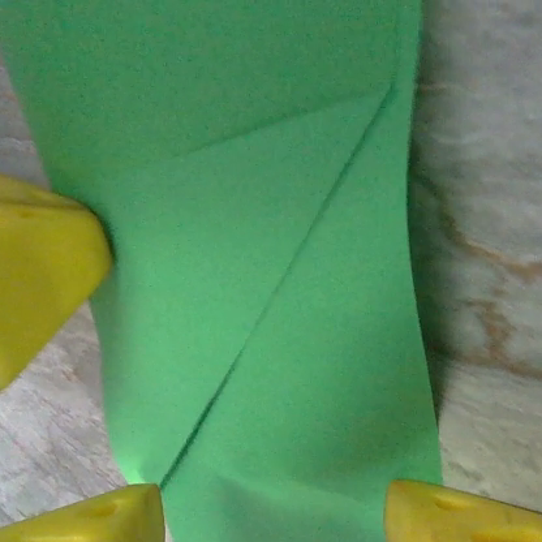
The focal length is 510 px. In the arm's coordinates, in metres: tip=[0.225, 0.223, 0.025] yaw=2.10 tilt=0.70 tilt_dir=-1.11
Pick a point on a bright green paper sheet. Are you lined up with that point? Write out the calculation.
Bright green paper sheet: at (228, 133)
Going straight down, the gripper lands at: (308, 478)
Error right in the image ≈ -0.017 m
Error up in the image ≈ 0.063 m
Image right, in the arm's axes = (cos(yaw), sin(yaw)) = (cos(2.10), sin(2.10)) = (-0.505, 0.863)
Image up, in the arm's axes = (-sin(yaw), cos(yaw)) = (-0.863, -0.505)
Move = error right * image right + error up * image up = -0.017 * (-0.505, 0.863) + 0.063 * (-0.863, -0.505) = (-0.046, -0.046) m
Target = tip + move = (0.225, 0.223) + (-0.046, -0.046) = (0.179, 0.177) m
Length of the move = sqrt((-0.046)^2 + (-0.046)^2) = 0.065 m
Lined up (within 0.02 m)? 0.065 >= 0.02, so no
